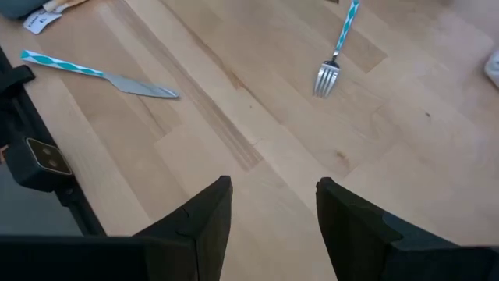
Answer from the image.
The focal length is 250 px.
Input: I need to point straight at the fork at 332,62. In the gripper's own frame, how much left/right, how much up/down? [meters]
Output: right: 0.098 m, then up: 0.037 m
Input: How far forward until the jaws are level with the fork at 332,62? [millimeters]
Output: 254 mm
